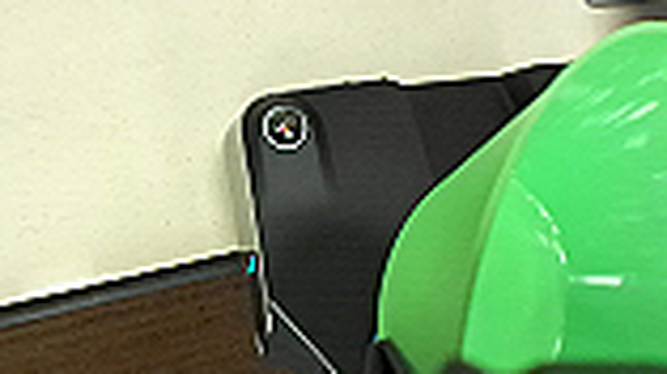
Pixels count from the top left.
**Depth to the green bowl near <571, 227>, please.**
18.1 cm

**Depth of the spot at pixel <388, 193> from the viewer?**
48.3 cm

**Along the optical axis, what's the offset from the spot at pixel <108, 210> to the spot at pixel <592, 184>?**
-48.2 cm

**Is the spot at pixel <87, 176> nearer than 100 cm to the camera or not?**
yes

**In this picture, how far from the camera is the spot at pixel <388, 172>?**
49.2 cm

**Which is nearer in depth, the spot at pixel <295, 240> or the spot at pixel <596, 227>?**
the spot at pixel <596, 227>

